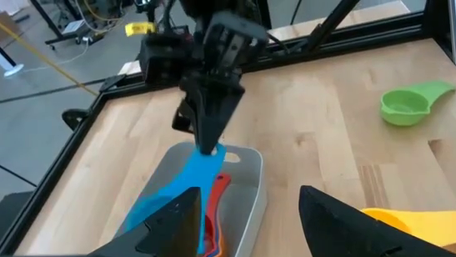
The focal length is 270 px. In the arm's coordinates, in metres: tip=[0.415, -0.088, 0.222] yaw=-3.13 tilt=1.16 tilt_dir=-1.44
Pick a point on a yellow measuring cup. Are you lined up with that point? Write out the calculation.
Yellow measuring cup: at (446, 228)
Going straight down, the gripper lands: below the picture
Error right in the picture ~ 0.158 m
Error up in the picture ~ 0.067 m
Picture right, in the arm's axes = (cos(yaw), sin(yaw)) = (cos(-3.13), sin(-3.13)) = (-1.000, -0.012)
Picture up, in the arm's axes = (-sin(yaw), cos(yaw)) = (0.012, -1.000)
Move = error right * picture right + error up * picture up = 0.158 * (-1.000, -0.012) + 0.067 * (0.012, -1.000) = (-0.157, -0.069) m
Target = tip + move = (0.415, -0.088) + (-0.157, -0.069) = (0.258, -0.157) m
Distance to move = sqrt((-0.157)**2 + (-0.069)**2) = 0.171 m
Lined up (within 0.02 m)? 0.171 >= 0.02, so no
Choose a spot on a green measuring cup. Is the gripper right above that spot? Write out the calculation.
Green measuring cup: at (407, 101)
Going straight down, the gripper lands: below the picture
Error right in the picture ~ 0.206 m
Error up in the picture ~ 0.260 m
Picture right, in the arm's axes = (cos(yaw), sin(yaw)) = (cos(-3.13), sin(-3.13)) = (-1.000, -0.012)
Picture up, in the arm's axes = (-sin(yaw), cos(yaw)) = (0.012, -1.000)
Move = error right * picture right + error up * picture up = 0.206 * (-1.000, -0.012) + 0.260 * (0.012, -1.000) = (-0.203, -0.262) m
Target = tip + move = (0.415, -0.088) + (-0.203, -0.262) = (0.212, -0.350) m
Distance to move = sqrt((-0.203)**2 + (-0.262)**2) = 0.331 m
Lined up (within 0.02 m)? 0.331 >= 0.02, so no
